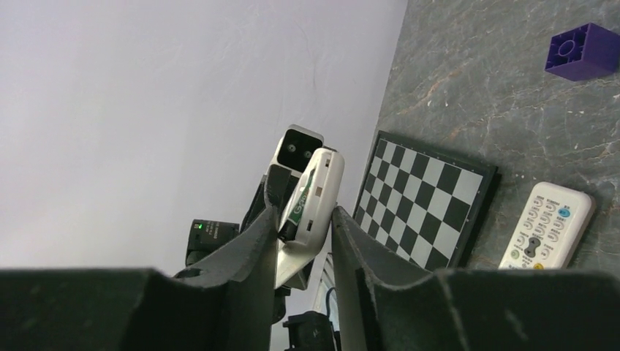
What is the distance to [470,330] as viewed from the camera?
0.101ft

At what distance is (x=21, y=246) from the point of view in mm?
672

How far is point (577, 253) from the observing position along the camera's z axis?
0.27 m

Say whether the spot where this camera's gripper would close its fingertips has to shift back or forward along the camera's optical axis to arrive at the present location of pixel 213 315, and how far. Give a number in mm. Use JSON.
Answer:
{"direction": "back", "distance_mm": 98}

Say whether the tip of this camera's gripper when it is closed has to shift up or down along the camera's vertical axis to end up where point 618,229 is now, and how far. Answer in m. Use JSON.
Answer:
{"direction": "down", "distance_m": 0.025}

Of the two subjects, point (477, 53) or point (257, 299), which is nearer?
point (257, 299)

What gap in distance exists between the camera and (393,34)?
73.5cm

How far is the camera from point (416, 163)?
488 mm

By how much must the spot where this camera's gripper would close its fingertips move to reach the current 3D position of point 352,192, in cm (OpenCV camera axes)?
(11.5, 2.4, 65.8)

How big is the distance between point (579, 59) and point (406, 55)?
396 mm

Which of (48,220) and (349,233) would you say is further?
(48,220)

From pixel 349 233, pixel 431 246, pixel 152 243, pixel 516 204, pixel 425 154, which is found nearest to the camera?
pixel 349 233

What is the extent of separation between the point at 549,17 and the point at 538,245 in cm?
24.8

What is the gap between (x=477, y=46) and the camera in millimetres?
439

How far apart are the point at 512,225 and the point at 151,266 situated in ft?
2.38

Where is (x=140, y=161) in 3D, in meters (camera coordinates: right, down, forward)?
(-0.370, -0.032, 0.690)

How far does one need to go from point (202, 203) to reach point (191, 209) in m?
0.03

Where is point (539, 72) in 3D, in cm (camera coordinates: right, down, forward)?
(24.9, -11.3, 33.7)

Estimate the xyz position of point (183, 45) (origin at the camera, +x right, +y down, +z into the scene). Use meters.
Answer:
(-0.265, -0.279, 0.669)

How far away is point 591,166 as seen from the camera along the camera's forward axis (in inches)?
10.69

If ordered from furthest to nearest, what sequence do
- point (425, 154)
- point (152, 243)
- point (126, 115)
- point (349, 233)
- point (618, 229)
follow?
point (152, 243) > point (126, 115) > point (425, 154) > point (618, 229) > point (349, 233)

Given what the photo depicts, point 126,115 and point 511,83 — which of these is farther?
point 126,115

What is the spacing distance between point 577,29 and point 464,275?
0.34 m

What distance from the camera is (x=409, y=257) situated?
45.7 cm

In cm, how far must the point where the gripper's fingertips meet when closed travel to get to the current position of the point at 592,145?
28.2

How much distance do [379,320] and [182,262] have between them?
0.78m

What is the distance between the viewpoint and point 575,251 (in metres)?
0.27
